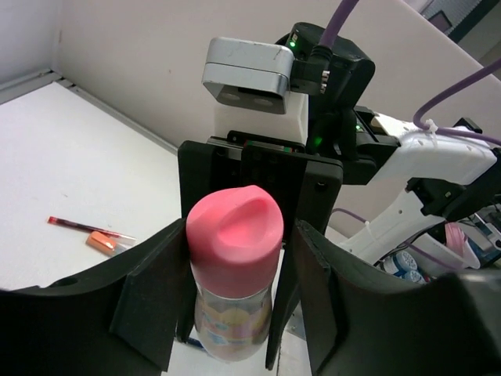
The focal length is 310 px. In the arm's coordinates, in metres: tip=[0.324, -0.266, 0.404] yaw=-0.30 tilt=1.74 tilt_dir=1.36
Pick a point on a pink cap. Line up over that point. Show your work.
Pink cap: pixel (235, 235)
Spot straight below the gripper: (239, 226)
Offset right in the picture ~ -0.008 m
Offset up in the picture ~ -0.020 m
Picture right, in the arm's axes = (cos(yaw), sin(yaw)) = (cos(-0.30), sin(-0.30)) = (0.955, -0.296)
Picture up, in the arm's axes = (-sin(yaw), cos(yaw)) = (0.296, 0.955)
Move = offset right * picture right + offset up * picture up = -0.008 * (0.955, -0.296) + (-0.020) * (0.296, 0.955) = (-0.014, -0.017) m
New position = tip + move = (0.324, -0.266) + (-0.014, -0.017) = (0.310, -0.283) m
Length of the move = sqrt((-0.014)**2 + (-0.017)**2) = 0.022 m
Lined up before the move (within 0.02 m)? 0.022 >= 0.02, so no
